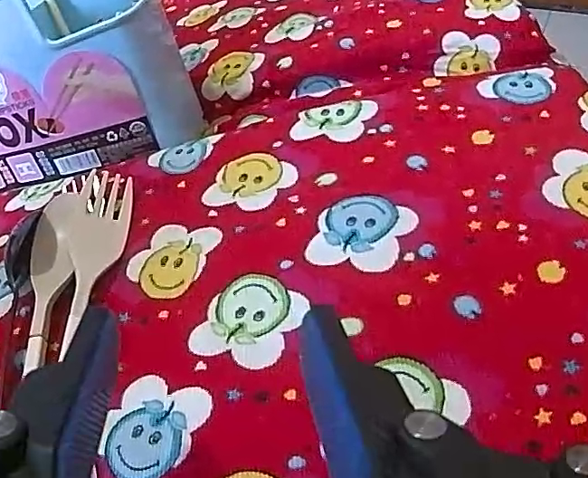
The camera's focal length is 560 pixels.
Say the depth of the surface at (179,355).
I'd estimate 180 mm.
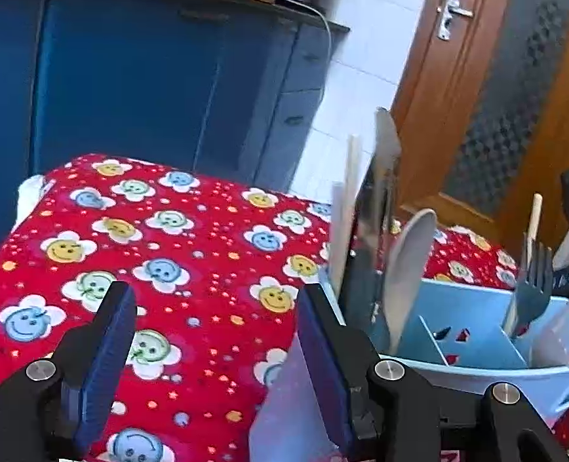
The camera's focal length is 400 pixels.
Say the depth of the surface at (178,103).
I'd estimate 807 mm.
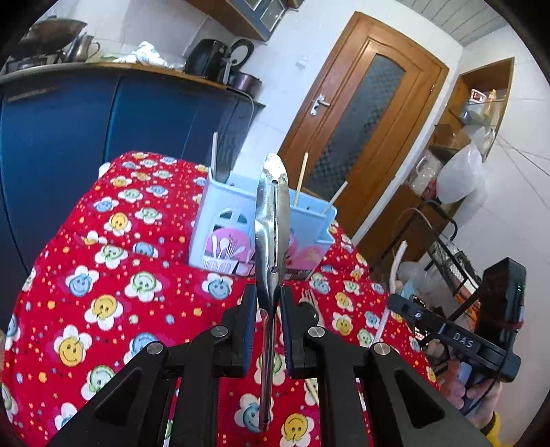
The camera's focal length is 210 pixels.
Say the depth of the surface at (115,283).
I'd estimate 174 mm.
